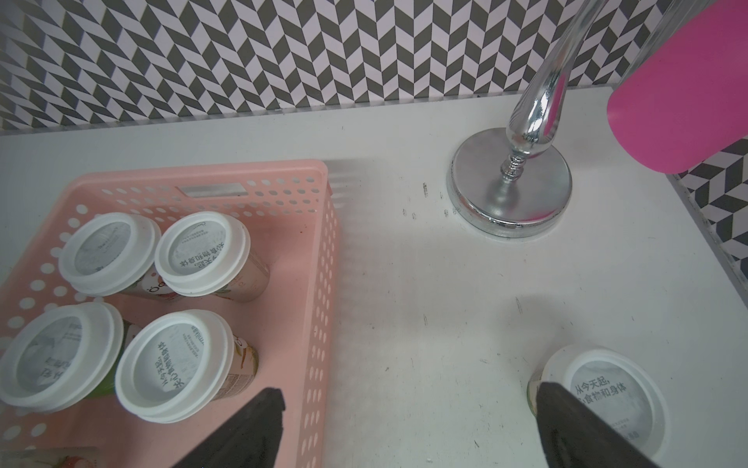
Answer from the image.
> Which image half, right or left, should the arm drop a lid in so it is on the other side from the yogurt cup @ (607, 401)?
Left.
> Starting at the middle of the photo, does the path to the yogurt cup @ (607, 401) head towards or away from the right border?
Towards.
